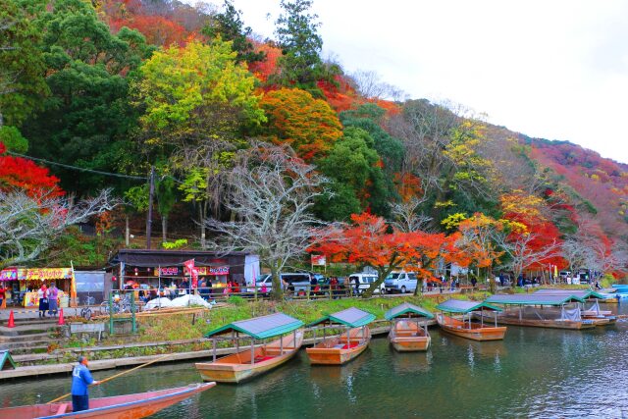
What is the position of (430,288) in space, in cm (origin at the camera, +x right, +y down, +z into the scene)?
(988, 675, 4209)

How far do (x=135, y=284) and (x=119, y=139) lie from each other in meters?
14.2

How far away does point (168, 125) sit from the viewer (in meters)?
36.7

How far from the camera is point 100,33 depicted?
128ft

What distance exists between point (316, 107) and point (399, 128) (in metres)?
12.8

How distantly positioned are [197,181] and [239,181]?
21.9 ft

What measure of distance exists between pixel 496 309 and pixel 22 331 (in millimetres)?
25742

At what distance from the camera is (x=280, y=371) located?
70.1ft

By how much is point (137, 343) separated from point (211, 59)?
2327cm

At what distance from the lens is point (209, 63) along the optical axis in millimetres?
37469

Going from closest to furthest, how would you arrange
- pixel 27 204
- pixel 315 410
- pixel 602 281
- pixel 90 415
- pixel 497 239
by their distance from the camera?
pixel 90 415 < pixel 315 410 < pixel 27 204 < pixel 497 239 < pixel 602 281

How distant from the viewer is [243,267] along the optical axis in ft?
115

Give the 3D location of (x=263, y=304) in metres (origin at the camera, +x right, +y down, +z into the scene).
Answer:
(-2.91, 5.48, 28.52)

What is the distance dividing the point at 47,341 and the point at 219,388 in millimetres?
8353

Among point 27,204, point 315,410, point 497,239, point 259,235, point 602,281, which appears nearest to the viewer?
point 315,410

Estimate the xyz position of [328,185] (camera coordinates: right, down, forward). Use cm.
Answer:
(115, -190, 3991)

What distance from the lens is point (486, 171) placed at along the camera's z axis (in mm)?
48719

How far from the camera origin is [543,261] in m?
51.3

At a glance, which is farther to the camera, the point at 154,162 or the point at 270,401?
the point at 154,162

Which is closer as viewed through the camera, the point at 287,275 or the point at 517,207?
the point at 287,275

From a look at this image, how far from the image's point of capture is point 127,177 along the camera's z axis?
3753cm

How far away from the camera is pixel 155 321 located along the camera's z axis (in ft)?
80.2

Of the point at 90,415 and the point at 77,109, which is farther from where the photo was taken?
the point at 77,109
